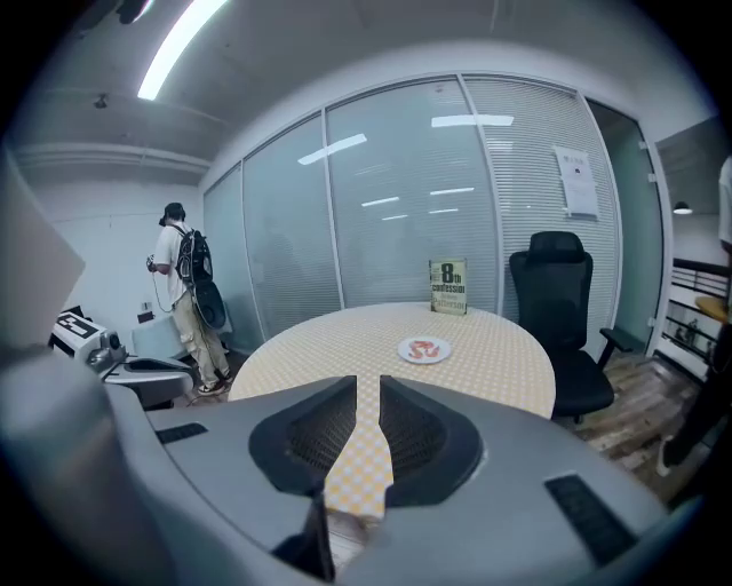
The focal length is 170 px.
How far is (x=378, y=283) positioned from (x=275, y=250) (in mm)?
983

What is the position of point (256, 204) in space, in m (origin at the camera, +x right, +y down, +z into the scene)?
(-1.056, -0.854, 1.408)

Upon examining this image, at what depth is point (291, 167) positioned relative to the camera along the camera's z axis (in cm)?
121.3

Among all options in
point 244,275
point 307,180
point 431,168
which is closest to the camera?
point 431,168

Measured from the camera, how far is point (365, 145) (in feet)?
3.283

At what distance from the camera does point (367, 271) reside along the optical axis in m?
1.191

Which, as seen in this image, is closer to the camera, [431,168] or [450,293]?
[450,293]

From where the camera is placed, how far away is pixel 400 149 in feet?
3.068

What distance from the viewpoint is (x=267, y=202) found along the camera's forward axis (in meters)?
1.359

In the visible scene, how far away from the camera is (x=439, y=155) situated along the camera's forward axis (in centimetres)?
86.8

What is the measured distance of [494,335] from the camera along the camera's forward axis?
18.86 inches

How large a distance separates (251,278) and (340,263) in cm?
107.5

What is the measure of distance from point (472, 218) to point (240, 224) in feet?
6.840

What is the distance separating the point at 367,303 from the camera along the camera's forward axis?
1.242 metres

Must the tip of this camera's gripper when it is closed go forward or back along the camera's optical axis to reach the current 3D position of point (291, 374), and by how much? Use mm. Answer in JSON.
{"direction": "forward", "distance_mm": 323}

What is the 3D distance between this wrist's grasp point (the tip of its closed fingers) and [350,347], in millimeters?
477

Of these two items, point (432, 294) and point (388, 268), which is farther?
point (388, 268)

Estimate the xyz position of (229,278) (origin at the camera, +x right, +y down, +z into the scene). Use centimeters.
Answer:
(-164.7, -16.7, 177.0)

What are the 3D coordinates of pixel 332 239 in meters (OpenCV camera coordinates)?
(-0.247, -0.385, 1.223)

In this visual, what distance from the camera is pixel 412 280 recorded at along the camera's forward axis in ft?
3.614

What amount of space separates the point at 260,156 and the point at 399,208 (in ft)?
5.032

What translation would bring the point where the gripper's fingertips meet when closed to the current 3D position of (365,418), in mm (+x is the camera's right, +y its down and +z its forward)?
(6, 176, 168)

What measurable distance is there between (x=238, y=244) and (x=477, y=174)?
7.240 feet

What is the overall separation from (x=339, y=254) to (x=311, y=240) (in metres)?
0.262

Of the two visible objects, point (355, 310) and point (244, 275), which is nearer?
point (355, 310)

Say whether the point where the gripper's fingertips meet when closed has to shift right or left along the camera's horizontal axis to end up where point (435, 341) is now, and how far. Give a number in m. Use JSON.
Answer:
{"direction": "right", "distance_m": 0.221}

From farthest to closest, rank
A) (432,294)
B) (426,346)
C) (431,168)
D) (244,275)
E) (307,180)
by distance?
(244,275)
(307,180)
(431,168)
(432,294)
(426,346)
